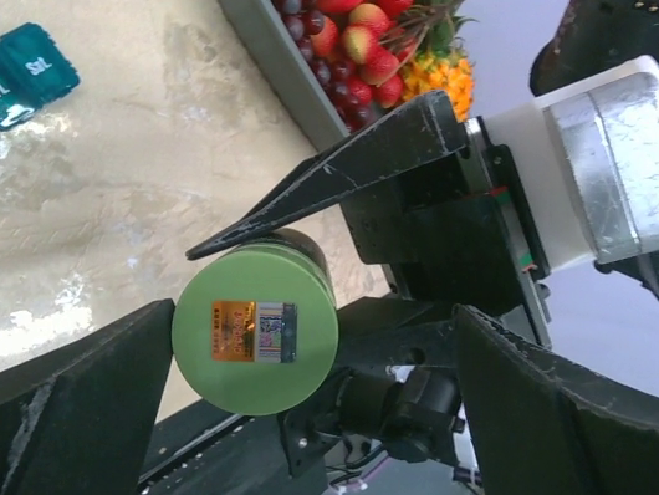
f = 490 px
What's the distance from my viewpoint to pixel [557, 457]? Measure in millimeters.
Maybe 78 mm.
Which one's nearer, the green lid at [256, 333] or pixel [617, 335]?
The closer one is the green lid at [256, 333].
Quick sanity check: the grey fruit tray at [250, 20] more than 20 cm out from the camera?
Yes.
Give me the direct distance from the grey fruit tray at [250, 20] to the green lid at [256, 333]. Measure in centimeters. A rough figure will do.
About 32 cm.
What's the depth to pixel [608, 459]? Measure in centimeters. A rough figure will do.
I'd estimate 6 cm.
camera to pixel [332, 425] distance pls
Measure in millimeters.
Its depth is about 509 mm.
